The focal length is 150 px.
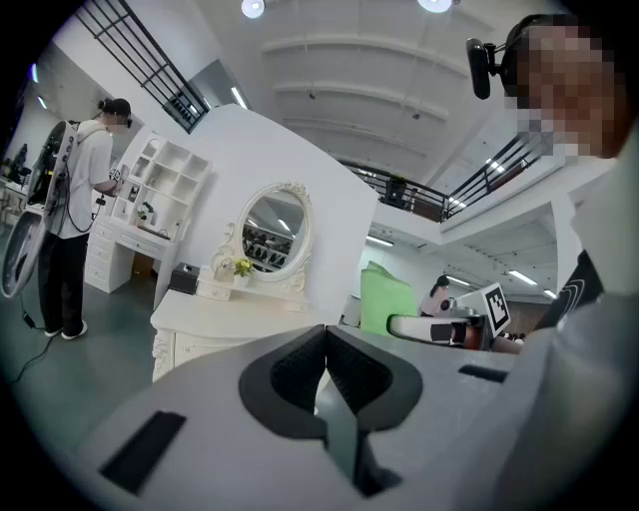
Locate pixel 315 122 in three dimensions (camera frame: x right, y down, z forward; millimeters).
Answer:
(-220, -4875, 4539)

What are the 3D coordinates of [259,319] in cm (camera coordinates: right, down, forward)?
(-30.2, 32.6, 67.0)

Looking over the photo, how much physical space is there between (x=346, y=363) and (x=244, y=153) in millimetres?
2542

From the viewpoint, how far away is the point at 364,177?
11.127 ft

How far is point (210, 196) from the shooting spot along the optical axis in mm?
1715

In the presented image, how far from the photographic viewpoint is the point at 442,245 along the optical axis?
281.1 centimetres

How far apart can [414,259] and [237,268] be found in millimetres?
4536

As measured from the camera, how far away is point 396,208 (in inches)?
119.59

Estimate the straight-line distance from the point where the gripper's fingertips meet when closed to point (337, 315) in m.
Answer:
1.321

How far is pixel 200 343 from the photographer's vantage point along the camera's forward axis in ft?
1.154

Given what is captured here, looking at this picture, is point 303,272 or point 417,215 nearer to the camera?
point 303,272

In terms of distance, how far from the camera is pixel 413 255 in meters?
3.995

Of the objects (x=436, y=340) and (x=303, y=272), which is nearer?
(x=436, y=340)

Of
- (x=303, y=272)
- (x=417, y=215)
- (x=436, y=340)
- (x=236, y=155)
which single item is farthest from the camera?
(x=417, y=215)

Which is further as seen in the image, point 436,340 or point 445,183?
point 445,183

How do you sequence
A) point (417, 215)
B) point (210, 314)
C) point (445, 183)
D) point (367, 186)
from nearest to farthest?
point (210, 314) < point (367, 186) < point (417, 215) < point (445, 183)

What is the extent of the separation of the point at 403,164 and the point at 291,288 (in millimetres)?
6092

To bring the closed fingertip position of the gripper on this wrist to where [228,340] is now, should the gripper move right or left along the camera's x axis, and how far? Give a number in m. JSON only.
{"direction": "left", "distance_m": 0.325}

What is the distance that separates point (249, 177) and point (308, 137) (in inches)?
198.22

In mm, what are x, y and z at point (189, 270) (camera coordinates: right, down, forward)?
(-665, 89, 616)

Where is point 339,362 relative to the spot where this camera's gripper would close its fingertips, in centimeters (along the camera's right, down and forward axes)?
(0.4, 1.8, -2.4)

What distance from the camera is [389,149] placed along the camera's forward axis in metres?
4.430

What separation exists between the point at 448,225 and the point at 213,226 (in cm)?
417.0

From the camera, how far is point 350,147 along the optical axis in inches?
196.19

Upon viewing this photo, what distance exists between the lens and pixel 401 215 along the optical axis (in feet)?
9.723

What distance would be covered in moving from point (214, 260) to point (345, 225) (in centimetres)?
112.5

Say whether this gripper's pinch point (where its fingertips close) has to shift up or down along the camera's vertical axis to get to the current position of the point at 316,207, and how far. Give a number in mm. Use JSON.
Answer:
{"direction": "up", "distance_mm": 509}
